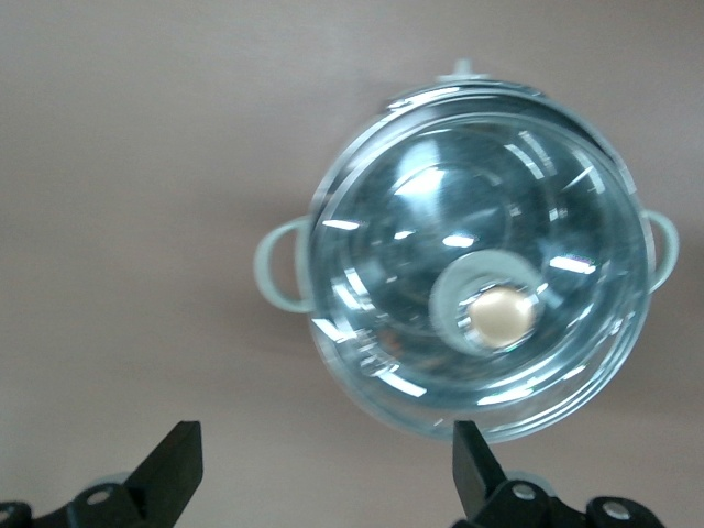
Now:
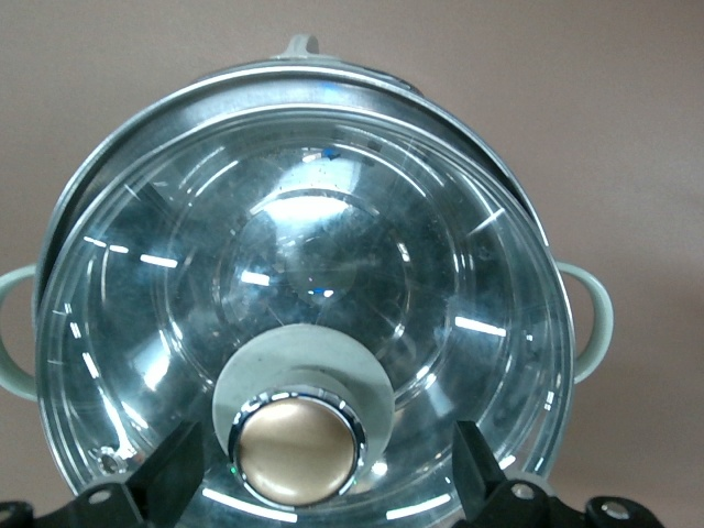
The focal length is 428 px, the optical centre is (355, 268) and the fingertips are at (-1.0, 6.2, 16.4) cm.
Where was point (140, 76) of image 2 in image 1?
[314, 82]
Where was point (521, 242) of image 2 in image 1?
[610, 192]
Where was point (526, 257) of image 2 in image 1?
[613, 202]
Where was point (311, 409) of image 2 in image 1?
[507, 291]
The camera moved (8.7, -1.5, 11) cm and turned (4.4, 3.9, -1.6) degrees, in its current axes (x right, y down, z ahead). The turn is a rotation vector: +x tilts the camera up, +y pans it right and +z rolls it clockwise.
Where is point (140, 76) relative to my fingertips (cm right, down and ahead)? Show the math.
In image 1: (314, 82)
Lens distortion: small
With the camera's turn undone = (314, 82) rotated by (-4.4, -3.9, 1.6) degrees = (291, 117)
Parallax in x = 291 - 140 = 151 px
Pixels from centre = 291 - 355 = -64 px
Depth = (focal length * move right - pixels from centre * move ahead) / parallax = (428 * 8.7 - (-64) * 11) / 151 = (3723.6 - (-704)) / 151 = 4427.6 / 151 = 29.3 cm
Right of the camera: about -14.9 cm
Down from the camera: about -13.3 cm
From the fingertips = (right, down, depth) - fingertips = (-14.9, -13.3, 29.3) - (-1.0, 6.2, 16.4) = (-13.9, -19.5, 12.9) cm
Between the fingers? no
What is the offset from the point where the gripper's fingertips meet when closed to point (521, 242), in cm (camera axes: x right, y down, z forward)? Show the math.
In image 1: (610, 192)
Lens distortion: too large to triangulate
Depth by eye: about 18.5 cm
Right of the camera = (x - centre x) * depth / focal length = (521 - 355) * 18.5 / 428 = 7.2 cm
Down from the camera = (y - centre y) * depth / focal length = (242 - 268) * 18.5 / 428 = -1.1 cm
From the fingertips = (right, down, depth) - fingertips = (7.2, -1.1, 18.5) - (-1.0, 6.2, 16.4) = (8.2, -7.3, 2.1) cm
Between the fingers? no
